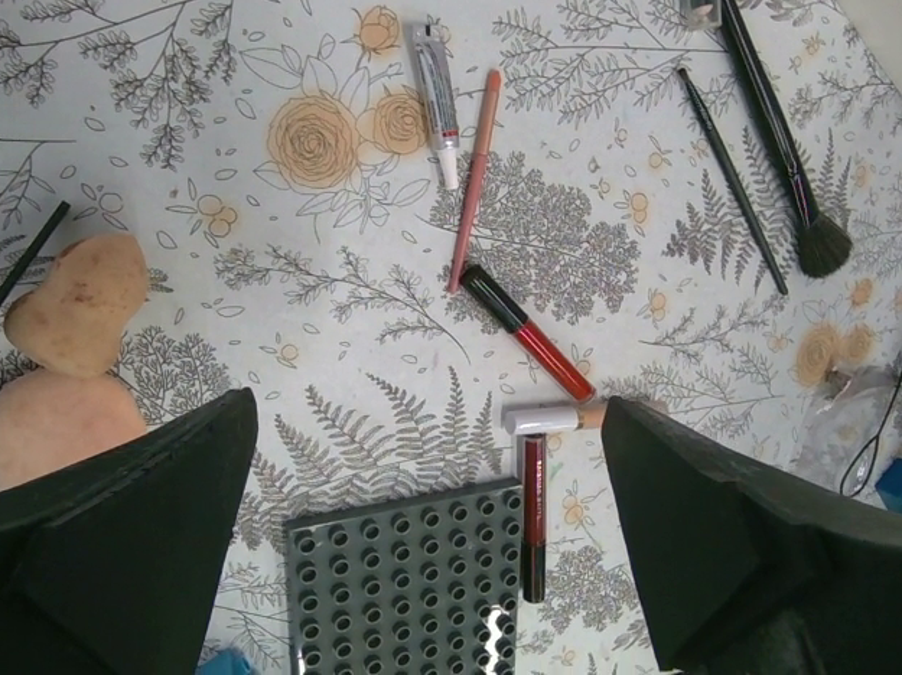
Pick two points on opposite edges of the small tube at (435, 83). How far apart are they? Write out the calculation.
Physical span ~ 7.2 cm
Edge pixels: (426, 25), (453, 189)
Span in pixels = sqrt((453 - 426)**2 + (189 - 25)**2) = 166 px
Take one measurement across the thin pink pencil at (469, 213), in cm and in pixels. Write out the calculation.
Physical span ~ 10.5 cm
Edge pixels: (455, 291), (496, 70)
Span in pixels = sqrt((496 - 455)**2 + (291 - 70)**2) = 225 px
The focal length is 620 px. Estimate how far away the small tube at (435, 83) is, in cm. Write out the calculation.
Depth = focal length * physical span / span in pixels = 620 * 7.2 / 166 = 26.9 cm
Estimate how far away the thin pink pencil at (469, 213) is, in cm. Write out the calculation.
Depth = focal length * physical span / span in pixels = 620 * 10.5 / 225 = 28.9 cm
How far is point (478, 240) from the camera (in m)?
0.31
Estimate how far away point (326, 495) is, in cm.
30.6
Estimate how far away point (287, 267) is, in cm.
27.4
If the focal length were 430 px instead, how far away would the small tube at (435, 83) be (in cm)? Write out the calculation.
Depth = focal length * physical span / span in pixels = 430 * 7.2 / 166 = 18.7 cm
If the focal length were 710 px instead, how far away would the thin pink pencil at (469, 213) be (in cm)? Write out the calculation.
Depth = focal length * physical span / span in pixels = 710 * 10.5 / 225 = 33.1 cm
